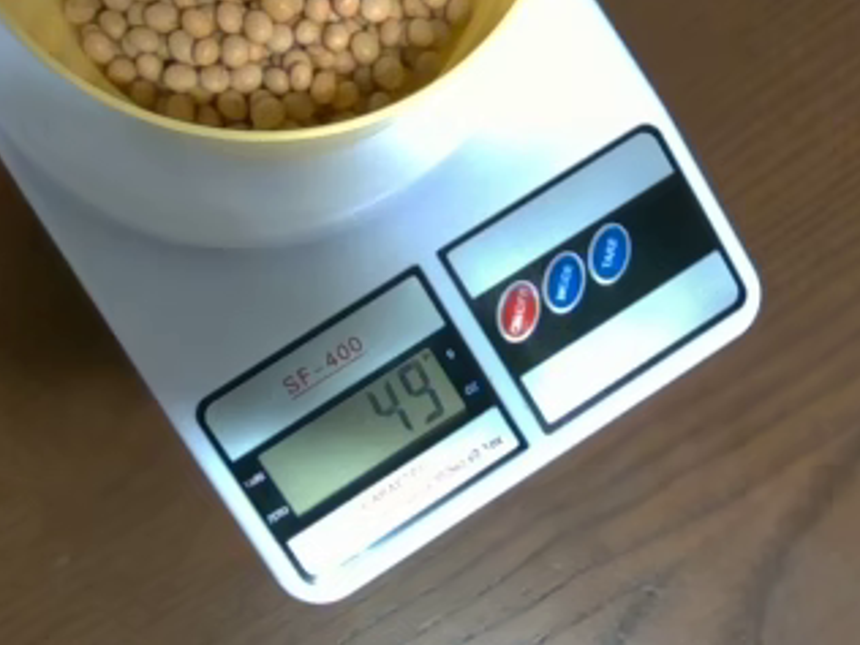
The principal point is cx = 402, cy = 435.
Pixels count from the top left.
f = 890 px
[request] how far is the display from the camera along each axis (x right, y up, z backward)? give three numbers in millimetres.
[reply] (-11, 0, -225)
